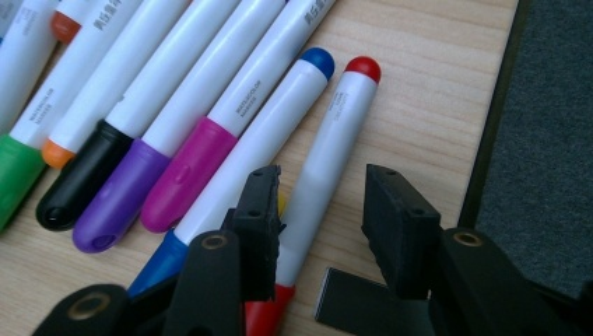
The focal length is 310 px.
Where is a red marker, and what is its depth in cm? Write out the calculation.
Location: (329, 161)
Edges: (293, 190), (327, 204)
Size in the image = √((327 − 293)² + (204 − 190)²) = 37 px
Physical size ≈ 1.4 cm
Depth = focal length × physical size / size in the image = 310 × 1.4 / 37 = 11.7 cm
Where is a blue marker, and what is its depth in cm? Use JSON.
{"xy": [266, 140], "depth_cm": 11.7}
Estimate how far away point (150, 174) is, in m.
0.12
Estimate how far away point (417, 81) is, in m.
0.13
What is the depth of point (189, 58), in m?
0.12
